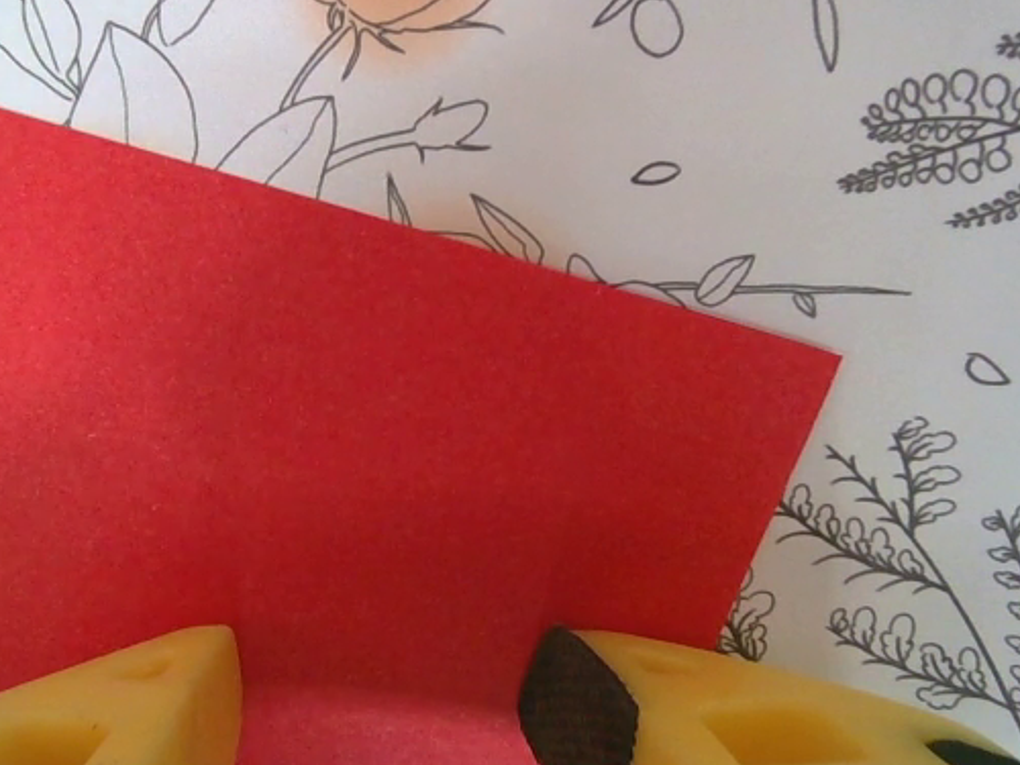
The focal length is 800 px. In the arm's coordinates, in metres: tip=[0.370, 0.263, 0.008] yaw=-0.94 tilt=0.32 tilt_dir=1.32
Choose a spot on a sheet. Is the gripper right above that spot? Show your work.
Sheet: pixel (349, 457)
Where the gripper would land: (405, 657)
Error right in the image: about -0.006 m
Error up in the image: about 0.026 m
Image right, in the arm's axes = (cos(yaw), sin(yaw)) = (cos(-0.94), sin(-0.94)) = (0.590, -0.808)
Image up, in the arm's axes = (-sin(yaw), cos(yaw)) = (0.808, 0.590)
Move = error right * image right + error up * image up = -0.006 * (0.590, -0.808) + 0.026 * (0.808, 0.590) = (0.017, 0.020) m
New position = tip + move = (0.370, 0.263) + (0.017, 0.020) = (0.387, 0.283) m
Distance to move = sqrt(0.017^2 + 0.020^2) = 0.026 m
Lined up (within 0.02 m)? 0.026 >= 0.02, so no
